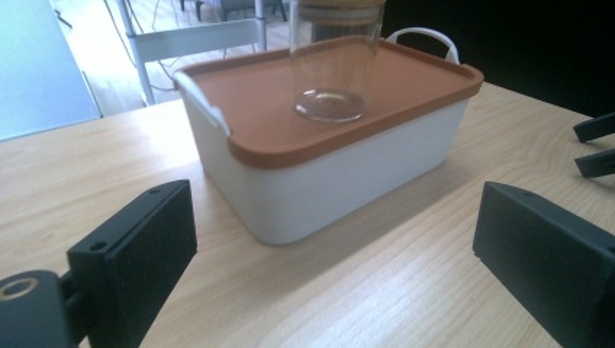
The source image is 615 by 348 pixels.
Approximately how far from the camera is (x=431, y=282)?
0.754 ft

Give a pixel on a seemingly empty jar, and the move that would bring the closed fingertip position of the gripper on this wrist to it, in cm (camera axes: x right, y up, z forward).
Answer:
[334, 61], offset (0.8, 8.3, 9.7)

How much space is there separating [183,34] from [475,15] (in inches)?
55.81

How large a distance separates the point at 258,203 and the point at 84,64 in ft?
9.284

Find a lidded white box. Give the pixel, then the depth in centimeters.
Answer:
(341, 174), 23.9 centimeters

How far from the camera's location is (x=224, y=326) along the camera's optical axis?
0.201 metres

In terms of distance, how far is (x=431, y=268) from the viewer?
23.9cm

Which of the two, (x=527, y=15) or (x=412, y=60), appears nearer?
(x=412, y=60)

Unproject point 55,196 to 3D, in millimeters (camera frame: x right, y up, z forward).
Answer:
(-238, -21, 295)

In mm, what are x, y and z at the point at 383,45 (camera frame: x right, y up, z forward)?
(92, 157, 382)

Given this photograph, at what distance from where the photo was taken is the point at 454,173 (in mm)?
334

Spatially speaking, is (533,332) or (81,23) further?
(81,23)

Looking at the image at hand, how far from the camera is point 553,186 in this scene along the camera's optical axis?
32.2 centimetres

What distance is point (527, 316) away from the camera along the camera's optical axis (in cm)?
21.0

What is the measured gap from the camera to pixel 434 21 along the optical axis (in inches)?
44.60

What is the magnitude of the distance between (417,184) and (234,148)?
201 millimetres

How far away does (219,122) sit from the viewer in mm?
201

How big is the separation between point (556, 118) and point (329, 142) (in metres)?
0.422

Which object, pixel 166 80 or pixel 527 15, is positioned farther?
pixel 166 80
